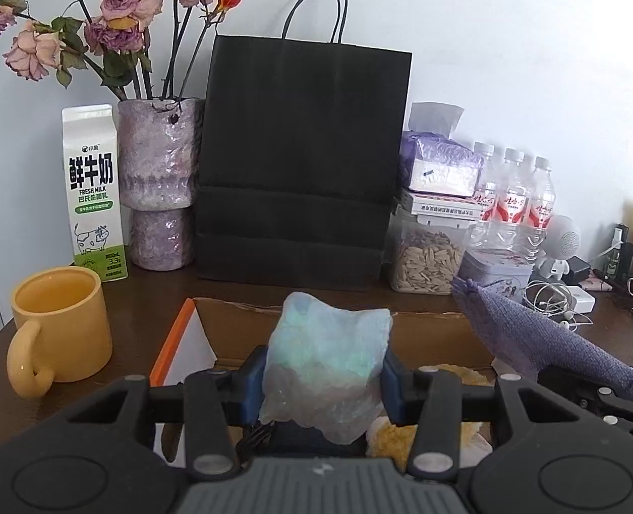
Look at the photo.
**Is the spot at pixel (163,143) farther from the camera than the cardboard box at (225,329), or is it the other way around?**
spot at pixel (163,143)

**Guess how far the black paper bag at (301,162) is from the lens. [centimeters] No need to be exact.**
46

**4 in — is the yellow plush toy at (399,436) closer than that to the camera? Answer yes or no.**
No.

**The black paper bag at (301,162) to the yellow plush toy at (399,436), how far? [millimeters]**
344

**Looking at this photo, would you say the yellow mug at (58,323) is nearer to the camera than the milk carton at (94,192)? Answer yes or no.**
Yes.

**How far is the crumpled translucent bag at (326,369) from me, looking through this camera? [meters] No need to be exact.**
0.12

